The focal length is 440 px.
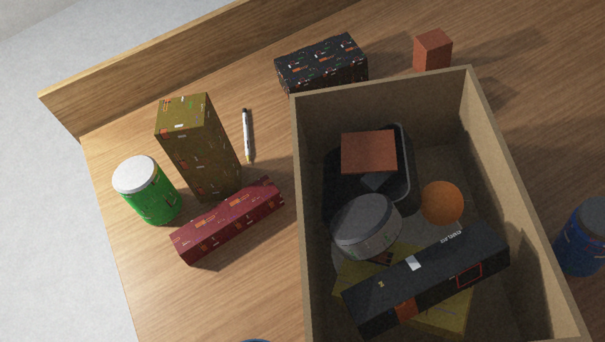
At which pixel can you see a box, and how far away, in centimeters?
(426,278), 47.0 centimeters

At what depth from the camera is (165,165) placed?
32.74 inches

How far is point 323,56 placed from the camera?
0.846 metres

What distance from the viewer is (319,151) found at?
2.438 ft

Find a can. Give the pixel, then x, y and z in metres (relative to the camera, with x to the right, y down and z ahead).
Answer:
[147,189], at (-0.238, 0.029, 0.675)

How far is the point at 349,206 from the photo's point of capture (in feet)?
1.784

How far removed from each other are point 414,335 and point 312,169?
1.033 feet

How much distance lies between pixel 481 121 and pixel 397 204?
16.4cm

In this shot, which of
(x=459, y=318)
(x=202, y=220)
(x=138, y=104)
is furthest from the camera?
(x=138, y=104)

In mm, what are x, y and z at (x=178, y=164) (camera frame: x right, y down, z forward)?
(-189, -9, 674)

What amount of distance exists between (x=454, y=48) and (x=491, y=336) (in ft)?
1.845

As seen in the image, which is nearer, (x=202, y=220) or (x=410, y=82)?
(x=410, y=82)

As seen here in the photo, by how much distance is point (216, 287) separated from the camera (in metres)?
0.670

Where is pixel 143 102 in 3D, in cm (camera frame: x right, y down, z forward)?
(-34.1, -14.6, 94.7)

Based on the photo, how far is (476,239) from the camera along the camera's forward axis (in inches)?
19.07

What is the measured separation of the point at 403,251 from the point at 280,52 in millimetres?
585

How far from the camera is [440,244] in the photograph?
0.493 meters

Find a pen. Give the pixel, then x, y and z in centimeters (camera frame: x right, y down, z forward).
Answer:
(246, 134), at (-10.6, -6.9, 83.1)

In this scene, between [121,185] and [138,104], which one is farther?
[138,104]

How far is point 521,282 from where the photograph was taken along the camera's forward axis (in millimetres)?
529
